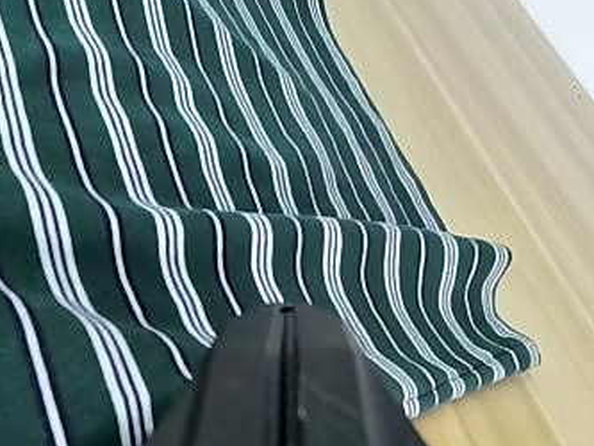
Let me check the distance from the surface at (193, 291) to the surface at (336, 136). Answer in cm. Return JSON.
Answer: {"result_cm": 17.2}
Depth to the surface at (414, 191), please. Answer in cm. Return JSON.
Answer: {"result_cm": 34.0}
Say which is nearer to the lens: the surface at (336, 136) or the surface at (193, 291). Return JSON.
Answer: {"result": "surface at (193, 291)"}
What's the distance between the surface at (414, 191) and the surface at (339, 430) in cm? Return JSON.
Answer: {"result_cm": 28.8}
